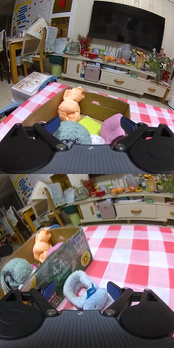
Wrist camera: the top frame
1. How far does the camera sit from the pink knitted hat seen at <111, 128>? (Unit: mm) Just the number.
208
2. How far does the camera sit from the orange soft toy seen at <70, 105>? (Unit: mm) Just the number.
276
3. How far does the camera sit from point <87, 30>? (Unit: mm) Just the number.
1431
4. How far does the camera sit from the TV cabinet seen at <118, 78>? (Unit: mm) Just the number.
1306
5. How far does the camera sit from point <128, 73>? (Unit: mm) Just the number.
1308
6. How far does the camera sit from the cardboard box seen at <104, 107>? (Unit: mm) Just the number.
306
